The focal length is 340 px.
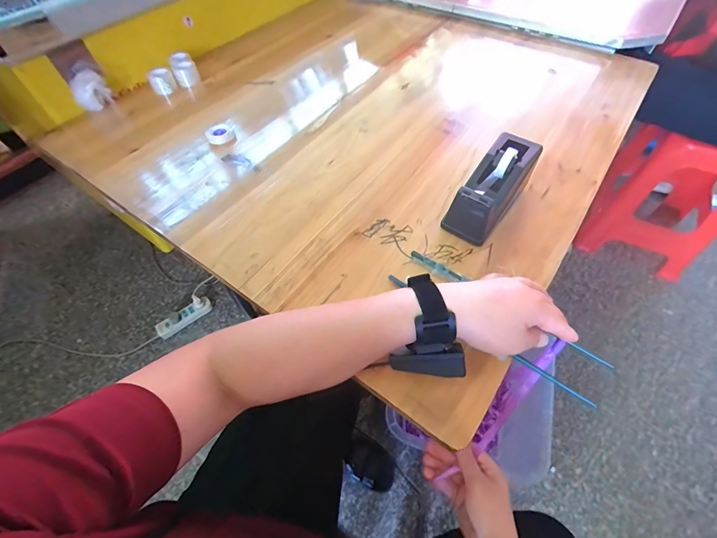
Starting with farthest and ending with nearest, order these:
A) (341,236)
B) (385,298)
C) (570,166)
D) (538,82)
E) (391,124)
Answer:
(538,82)
(391,124)
(570,166)
(341,236)
(385,298)

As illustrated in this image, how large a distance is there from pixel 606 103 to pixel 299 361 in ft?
2.280

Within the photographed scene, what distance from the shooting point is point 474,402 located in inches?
13.09

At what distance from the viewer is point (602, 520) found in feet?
2.715

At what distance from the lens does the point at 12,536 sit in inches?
6.70

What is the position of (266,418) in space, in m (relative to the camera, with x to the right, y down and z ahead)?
(-0.142, 0.231, 0.523)

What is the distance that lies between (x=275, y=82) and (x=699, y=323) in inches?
57.53

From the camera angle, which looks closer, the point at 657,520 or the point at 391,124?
the point at 391,124

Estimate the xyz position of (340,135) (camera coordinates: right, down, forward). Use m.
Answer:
(-0.031, -0.230, 0.583)

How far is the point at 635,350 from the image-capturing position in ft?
3.498

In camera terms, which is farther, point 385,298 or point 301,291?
point 301,291

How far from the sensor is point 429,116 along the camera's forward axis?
0.604 meters

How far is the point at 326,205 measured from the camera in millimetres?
490

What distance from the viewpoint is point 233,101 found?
65.9cm

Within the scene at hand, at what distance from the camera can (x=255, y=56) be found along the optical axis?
2.579 feet

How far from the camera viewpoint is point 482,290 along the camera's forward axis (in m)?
0.309

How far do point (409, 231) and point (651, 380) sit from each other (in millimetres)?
1055

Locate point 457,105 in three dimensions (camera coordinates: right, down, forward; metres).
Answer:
(0.183, -0.302, 0.623)

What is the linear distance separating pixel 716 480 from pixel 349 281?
1156 mm

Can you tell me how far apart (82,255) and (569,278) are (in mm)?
1883

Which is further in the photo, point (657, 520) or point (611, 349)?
point (611, 349)

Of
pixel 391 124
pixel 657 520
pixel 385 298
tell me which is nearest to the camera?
pixel 385 298

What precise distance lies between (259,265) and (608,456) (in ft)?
3.472
